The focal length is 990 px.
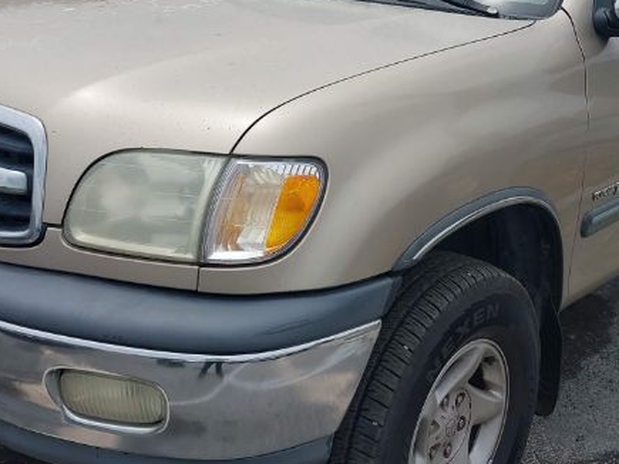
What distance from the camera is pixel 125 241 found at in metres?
2.03

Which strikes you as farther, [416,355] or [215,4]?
[215,4]

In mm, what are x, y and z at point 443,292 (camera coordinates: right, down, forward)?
(310, 139, 2298)

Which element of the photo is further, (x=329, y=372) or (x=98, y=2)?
(x=98, y=2)

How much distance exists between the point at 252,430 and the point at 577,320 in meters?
2.59

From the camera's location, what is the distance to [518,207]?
2668 mm

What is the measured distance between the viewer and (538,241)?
9.25ft

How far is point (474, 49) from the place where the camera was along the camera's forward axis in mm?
2471

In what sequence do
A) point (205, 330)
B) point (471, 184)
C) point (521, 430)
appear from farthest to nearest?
1. point (521, 430)
2. point (471, 184)
3. point (205, 330)

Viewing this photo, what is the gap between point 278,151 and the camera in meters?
1.98

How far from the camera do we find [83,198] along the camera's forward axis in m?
2.05

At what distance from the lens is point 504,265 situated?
2802 millimetres

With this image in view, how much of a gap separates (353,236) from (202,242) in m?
0.31

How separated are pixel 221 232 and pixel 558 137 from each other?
1101 mm

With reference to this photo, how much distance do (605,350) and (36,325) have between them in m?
2.67

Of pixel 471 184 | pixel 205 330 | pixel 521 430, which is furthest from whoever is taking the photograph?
pixel 521 430

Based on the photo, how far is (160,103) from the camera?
81.7 inches

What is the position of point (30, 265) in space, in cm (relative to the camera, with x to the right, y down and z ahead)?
(-59, 7, 210)

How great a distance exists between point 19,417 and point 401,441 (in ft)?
2.74

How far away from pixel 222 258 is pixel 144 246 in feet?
0.54

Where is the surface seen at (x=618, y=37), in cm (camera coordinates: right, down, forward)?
(92, -58, 288)

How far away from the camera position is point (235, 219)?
1.99 m

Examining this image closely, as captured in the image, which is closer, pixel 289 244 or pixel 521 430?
pixel 289 244
